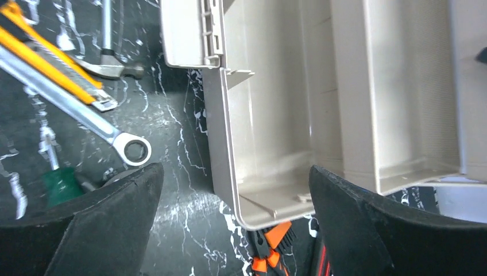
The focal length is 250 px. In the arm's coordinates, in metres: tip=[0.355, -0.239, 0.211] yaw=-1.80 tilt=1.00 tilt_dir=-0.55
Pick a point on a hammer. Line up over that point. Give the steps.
Hammer: at (112, 69)
Where the gripper would land: (169, 159)
Error right in the picture ≈ -0.071 m
Error up in the picture ≈ 0.106 m
Picture right, in the arm's axes = (cos(yaw), sin(yaw)) = (cos(-1.80), sin(-1.80)) = (-0.227, -0.974)
Picture up, in the arm's axes = (-sin(yaw), cos(yaw)) = (0.974, -0.227)
Move = error right × picture right + error up × picture up = -0.071 × (-0.227, -0.974) + 0.106 × (0.974, -0.227) = (0.119, 0.045) m
Target = tip + move = (0.355, -0.239) + (0.119, 0.045) = (0.474, -0.194) m
Length of the move = √(0.119² + 0.045²) = 0.127 m
Lined up before the move (within 0.02 m)? 0.127 ≥ 0.02, so no
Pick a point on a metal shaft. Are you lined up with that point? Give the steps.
Metal shaft: at (108, 33)
Where the gripper would land: (169, 159)
Error right in the picture ≈ -0.077 m
Error up in the picture ≈ 0.153 m
Picture right, in the arm's axes = (cos(yaw), sin(yaw)) = (cos(-1.80), sin(-1.80)) = (-0.227, -0.974)
Picture up, in the arm's axes = (-sin(yaw), cos(yaw)) = (0.974, -0.227)
Move = error right × picture right + error up × picture up = -0.077 × (-0.227, -0.974) + 0.153 × (0.974, -0.227) = (0.167, 0.040) m
Target = tip + move = (0.355, -0.239) + (0.167, 0.040) = (0.522, -0.199) m
Length of the move = √(0.167² + 0.040²) = 0.172 m
Lined up (within 0.02 m)? 0.172 ≥ 0.02, so no
